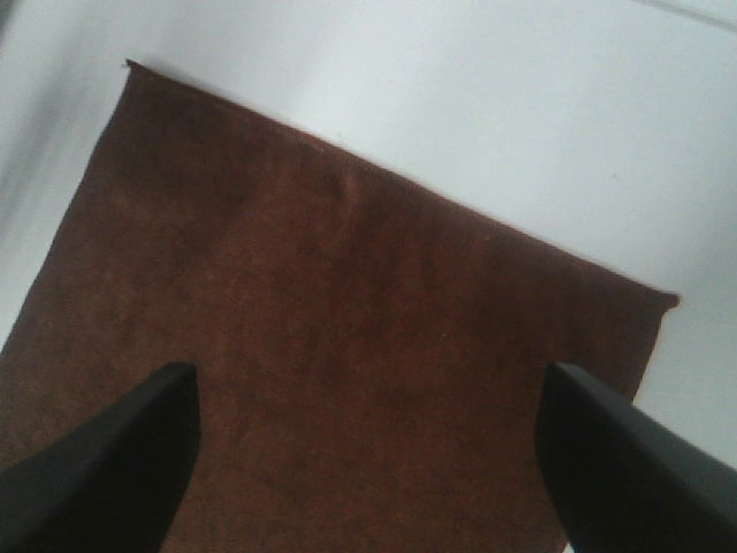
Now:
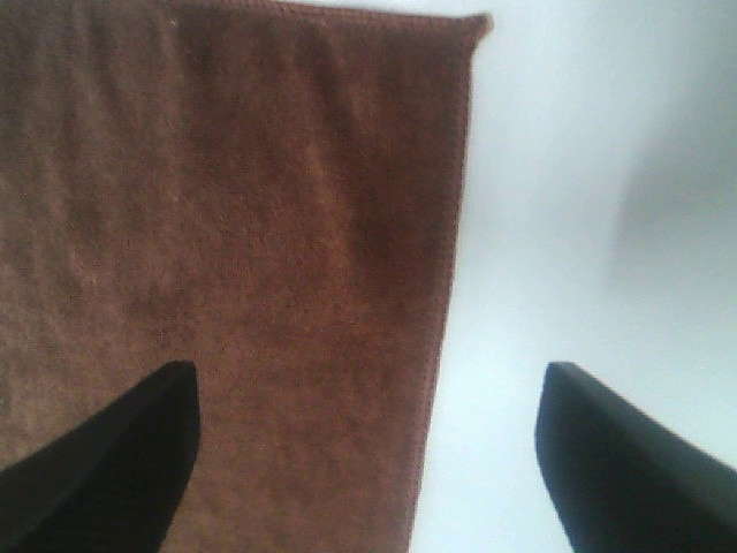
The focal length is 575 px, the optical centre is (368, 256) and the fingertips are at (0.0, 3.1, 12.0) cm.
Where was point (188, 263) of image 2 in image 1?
[434, 378]
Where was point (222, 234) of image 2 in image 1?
[466, 367]
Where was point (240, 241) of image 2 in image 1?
[477, 375]
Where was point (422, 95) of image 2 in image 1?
[628, 326]
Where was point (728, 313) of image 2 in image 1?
out of view
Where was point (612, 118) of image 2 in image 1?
out of view
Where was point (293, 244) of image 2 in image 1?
[514, 388]
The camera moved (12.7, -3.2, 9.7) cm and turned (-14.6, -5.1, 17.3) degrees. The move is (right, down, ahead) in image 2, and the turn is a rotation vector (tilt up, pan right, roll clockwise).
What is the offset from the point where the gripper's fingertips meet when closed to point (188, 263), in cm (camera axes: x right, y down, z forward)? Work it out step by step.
Match in image 1: (434, 378)
Lens distortion: small
Corrected for the turn = (434, 378) rotated by (14.6, 5.1, -17.3) degrees = (496, 200)
Shift in x = 496 - 188 = 308 px
Pixels from centre = 496 - 368 = 128 px
Depth = (focal length × move right - pixels from centre × move ahead) / shift = (575 × 12.7 - 128 × 9.7) / 308 = (7302.5 - 1241.6) / 308 = 6060.9 / 308 = 19.7 cm
Right of the camera = (x - centre x) × depth / focal length = (188 - 368) × 19.7 / 575 = -6.2 cm
Down from the camera = (y - centre y) × depth / focal length = (263 - 256) × 19.7 / 575 = 0.2 cm
From the fingertips = (right, down, depth) - fingertips = (-6.2, 0.2, 19.7) - (0.0, 3.1, 12.0) = (-6.2, -2.9, 7.7) cm
Would closing now pinch that exact spot? no
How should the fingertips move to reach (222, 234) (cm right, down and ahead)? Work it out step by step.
Match in image 1: (466, 367)
Lens distortion: small
Corrected for the turn = (466, 367) rotated by (14.6, 5.1, -17.3) degrees = (525, 180)
Shift in x = 525 - 222 = 303 px
Pixels from centre = 525 - 368 = 157 px
Depth = (focal length × move right - pixels from centre × move ahead) / shift = (575 × 12.7 - 157 × 9.7) / 303 = (7302.5 - 1522.9) / 303 = 5779.6 / 303 = 19.1 cm
Right of the camera = (x - centre x) × depth / focal length = (222 - 368) × 19.1 / 575 = -4.8 cm
Down from the camera = (y - centre y) × depth / focal length = (234 - 256) × 19.1 / 575 = -0.7 cm
From the fingertips = (right, down, depth) - fingertips = (-4.8, -0.7, 19.1) - (0.0, 3.1, 12.0) = (-4.8, -3.8, 7.1) cm
Would closing now pinch that exact spot? no
